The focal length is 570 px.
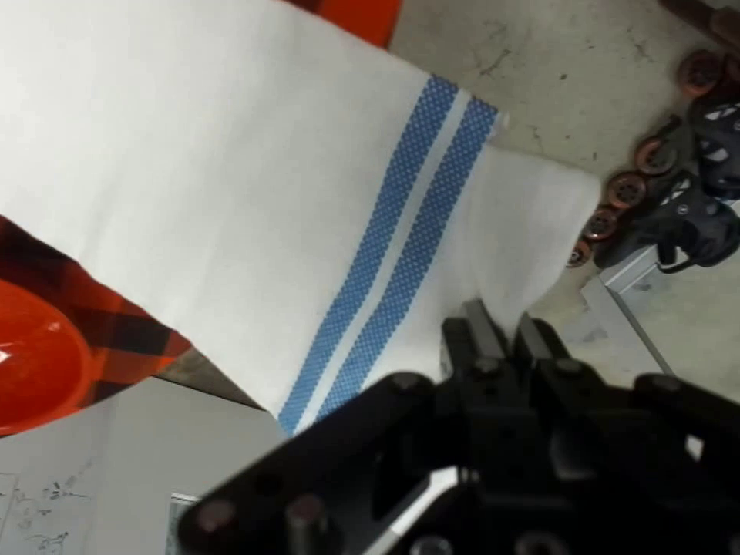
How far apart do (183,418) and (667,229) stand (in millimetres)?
1391

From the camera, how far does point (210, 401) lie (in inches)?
65.51

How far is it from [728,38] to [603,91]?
0.399 metres

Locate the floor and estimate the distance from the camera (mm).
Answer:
(533, 55), 1241 mm

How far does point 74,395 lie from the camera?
42.1 centimetres

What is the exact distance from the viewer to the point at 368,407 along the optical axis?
0.367 feet

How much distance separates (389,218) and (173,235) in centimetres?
7.7

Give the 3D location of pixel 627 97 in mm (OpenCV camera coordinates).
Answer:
(612, -427, 1323)

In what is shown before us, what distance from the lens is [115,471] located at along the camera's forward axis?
1.419 meters

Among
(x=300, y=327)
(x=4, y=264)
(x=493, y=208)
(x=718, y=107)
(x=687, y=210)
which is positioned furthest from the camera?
(x=687, y=210)

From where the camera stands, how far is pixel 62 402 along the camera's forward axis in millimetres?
422

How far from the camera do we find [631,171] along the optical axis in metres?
1.434

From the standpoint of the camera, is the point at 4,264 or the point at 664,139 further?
the point at 664,139

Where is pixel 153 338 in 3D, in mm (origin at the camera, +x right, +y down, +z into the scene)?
(-168, 47, 447)

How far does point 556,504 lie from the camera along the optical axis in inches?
3.08

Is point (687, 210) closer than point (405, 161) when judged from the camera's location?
No

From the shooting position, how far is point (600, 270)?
63.95 inches

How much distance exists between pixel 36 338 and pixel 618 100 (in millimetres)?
1315
